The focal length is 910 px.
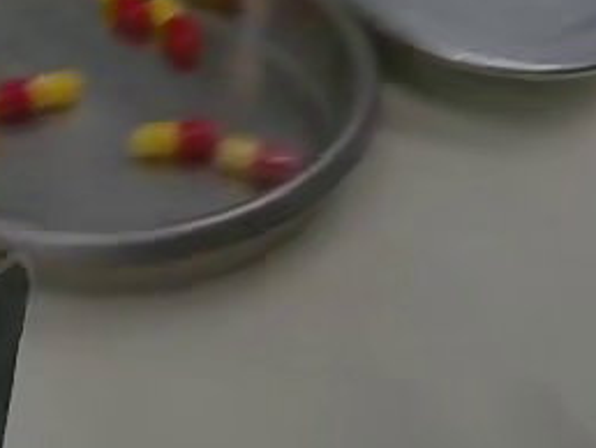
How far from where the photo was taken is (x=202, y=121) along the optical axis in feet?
0.700

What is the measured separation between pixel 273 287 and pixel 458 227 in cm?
4.6

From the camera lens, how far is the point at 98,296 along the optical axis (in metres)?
0.192

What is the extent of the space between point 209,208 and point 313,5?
0.185 ft

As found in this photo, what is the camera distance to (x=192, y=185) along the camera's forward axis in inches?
8.17

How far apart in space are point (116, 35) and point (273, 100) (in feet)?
0.162

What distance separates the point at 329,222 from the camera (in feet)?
0.688

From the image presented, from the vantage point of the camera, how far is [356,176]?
0.220 metres

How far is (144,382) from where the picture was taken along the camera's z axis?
0.179 m

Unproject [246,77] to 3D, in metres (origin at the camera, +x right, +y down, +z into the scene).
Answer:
(-0.013, -0.037, 0.231)

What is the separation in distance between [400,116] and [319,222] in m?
0.042

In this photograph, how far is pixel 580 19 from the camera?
10.27 inches

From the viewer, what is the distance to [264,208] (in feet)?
0.605

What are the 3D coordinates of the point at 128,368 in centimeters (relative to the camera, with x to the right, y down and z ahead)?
(-3.4, 2.9, 18.0)

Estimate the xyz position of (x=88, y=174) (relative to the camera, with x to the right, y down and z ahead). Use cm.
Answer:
(-4.9, -1.1, 21.0)

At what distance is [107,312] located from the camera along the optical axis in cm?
18.9

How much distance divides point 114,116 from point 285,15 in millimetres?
50

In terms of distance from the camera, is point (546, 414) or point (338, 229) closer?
point (546, 414)
